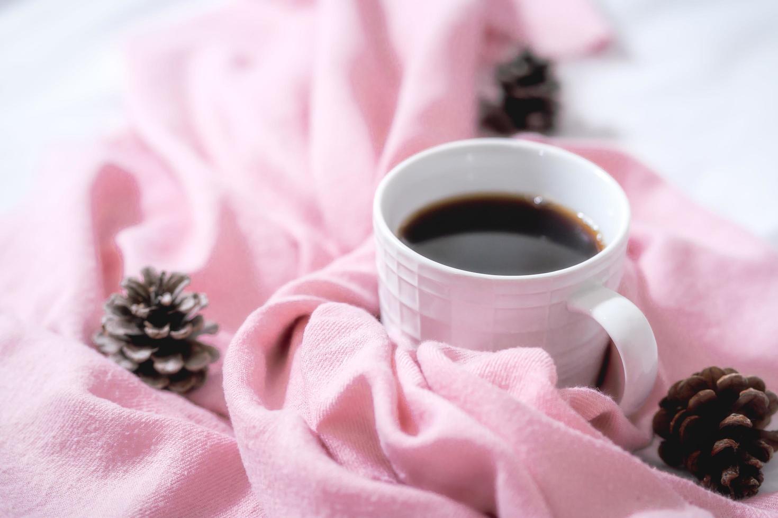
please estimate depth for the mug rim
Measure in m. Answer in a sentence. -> The camera is 0.387 m from the mug rim.
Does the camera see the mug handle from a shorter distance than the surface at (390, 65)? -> yes
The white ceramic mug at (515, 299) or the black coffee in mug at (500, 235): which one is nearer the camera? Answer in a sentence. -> The white ceramic mug is closer to the camera.
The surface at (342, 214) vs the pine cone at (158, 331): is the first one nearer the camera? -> no
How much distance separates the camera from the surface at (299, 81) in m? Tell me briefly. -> Looks like 0.493 m.
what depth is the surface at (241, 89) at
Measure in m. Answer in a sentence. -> The surface at (241, 89) sits about 0.504 m away.
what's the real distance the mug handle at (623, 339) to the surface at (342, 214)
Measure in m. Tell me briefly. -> roughly 0.143 m
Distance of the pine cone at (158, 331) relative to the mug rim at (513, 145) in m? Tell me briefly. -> Roughly 0.140 m in a straight line.
